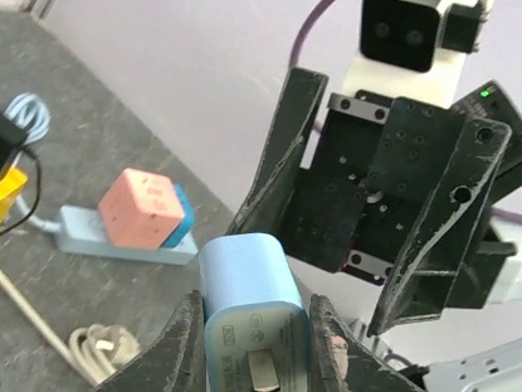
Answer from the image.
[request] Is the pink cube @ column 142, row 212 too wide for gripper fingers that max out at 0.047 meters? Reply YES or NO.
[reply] YES
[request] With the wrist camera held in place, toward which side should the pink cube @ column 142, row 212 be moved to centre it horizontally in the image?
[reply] Right
